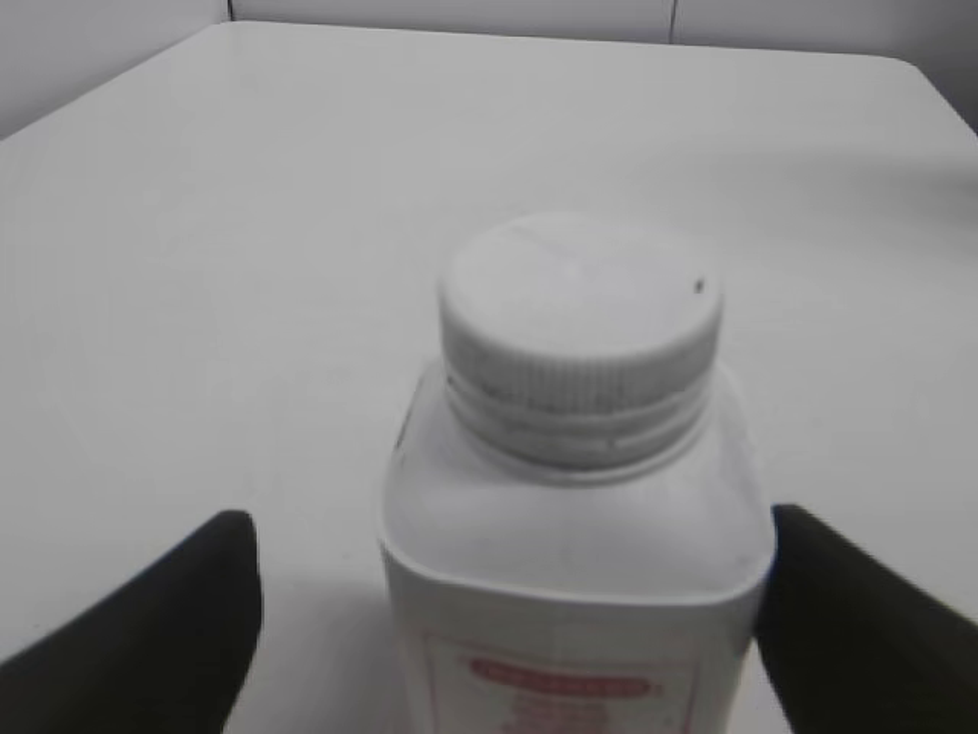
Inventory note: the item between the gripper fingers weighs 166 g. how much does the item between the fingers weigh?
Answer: 166 g
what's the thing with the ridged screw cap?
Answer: a plastic bottle
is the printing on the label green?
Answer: no, it's red
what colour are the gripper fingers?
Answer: black
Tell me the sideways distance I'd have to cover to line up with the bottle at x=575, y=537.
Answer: Right by 9 mm.
